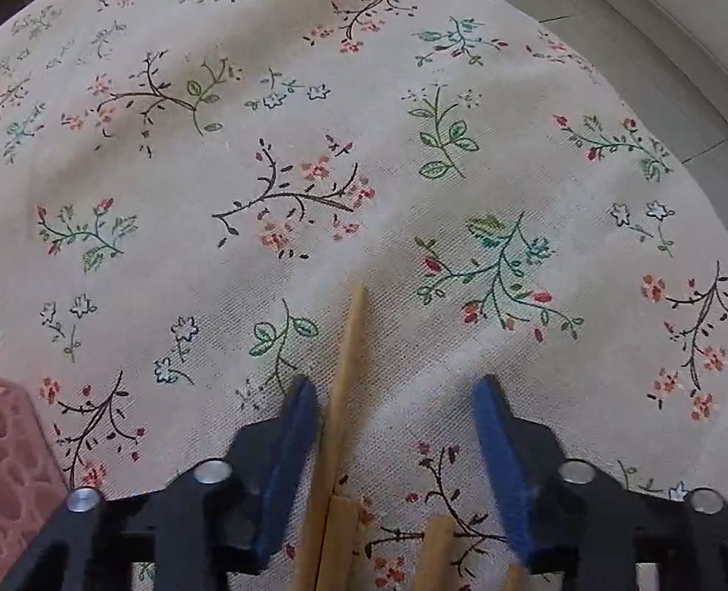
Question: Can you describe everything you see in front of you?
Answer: I'm looking down at a pale cloth printed with small flowers and leafy sprigs, with several thin wooden sticks at the bottom of my view between and below my gripper's two fingers. Part of a pink object with a cell-like raised pattern shows at the left edge. Beyond the curved edge of the cloth at the upper right there is a greyish tiled floor.

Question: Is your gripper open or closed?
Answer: Open.

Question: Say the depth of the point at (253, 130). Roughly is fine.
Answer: 16 centimetres.

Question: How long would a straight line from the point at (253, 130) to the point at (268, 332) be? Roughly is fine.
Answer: 8 centimetres.

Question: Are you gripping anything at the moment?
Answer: No, my fingers are apart and don't appear to be gripping anything.

